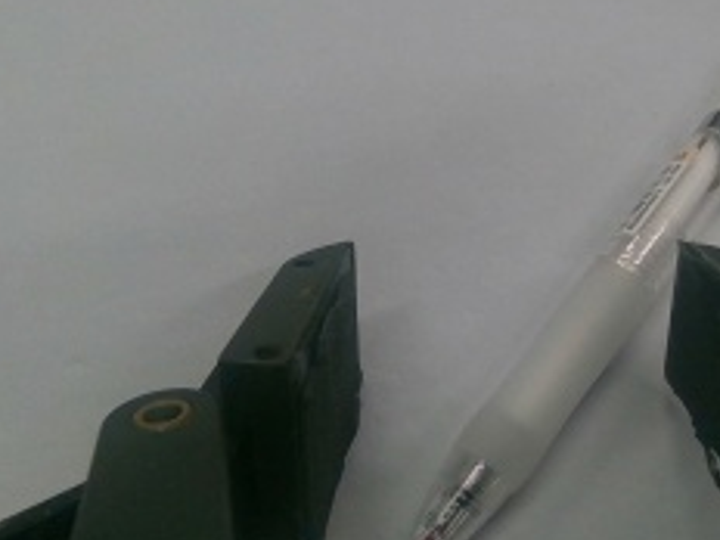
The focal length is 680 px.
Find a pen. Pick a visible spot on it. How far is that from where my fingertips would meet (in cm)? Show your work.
Where the fingertips would meet: pixel (507, 297), depth ≈ 11.2 cm
Pen: pixel (504, 442), depth ≈ 10.0 cm
Forward = object depth - fingertip depth = 10.0 - 11.2 = -1.2 cm
Right of the fingertips ≈ -0.1 cm
Down from the fingertips ≈ 2.1 cm
Distance = √(forward² + right² + down²) = √((-1.2)² + (-0.1)² + 2.1²) = 2.4 cm
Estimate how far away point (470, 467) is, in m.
0.096
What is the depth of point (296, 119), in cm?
13.4
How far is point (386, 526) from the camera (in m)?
0.097
